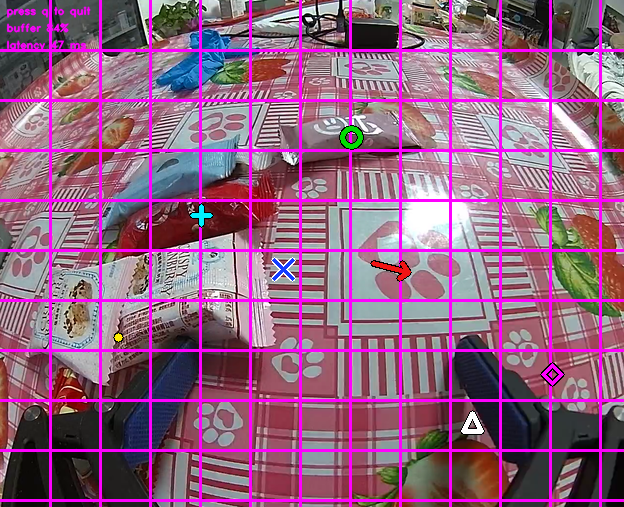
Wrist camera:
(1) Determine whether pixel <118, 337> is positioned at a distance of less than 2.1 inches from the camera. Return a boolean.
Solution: false
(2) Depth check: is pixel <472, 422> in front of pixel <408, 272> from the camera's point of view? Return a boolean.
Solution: true
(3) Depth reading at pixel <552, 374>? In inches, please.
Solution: 3.7 inches
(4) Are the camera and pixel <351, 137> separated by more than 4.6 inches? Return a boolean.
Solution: true
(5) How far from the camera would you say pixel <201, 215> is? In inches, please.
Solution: 5.1 inches
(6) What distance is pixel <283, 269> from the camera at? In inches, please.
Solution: 5.2 inches
